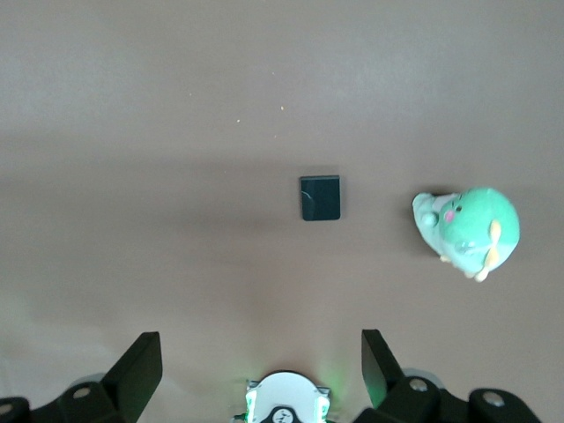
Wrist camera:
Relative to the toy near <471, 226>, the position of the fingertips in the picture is lower.
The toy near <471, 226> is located 0.401 m from the end effector's fingertips.
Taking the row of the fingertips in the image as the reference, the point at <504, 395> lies below it.
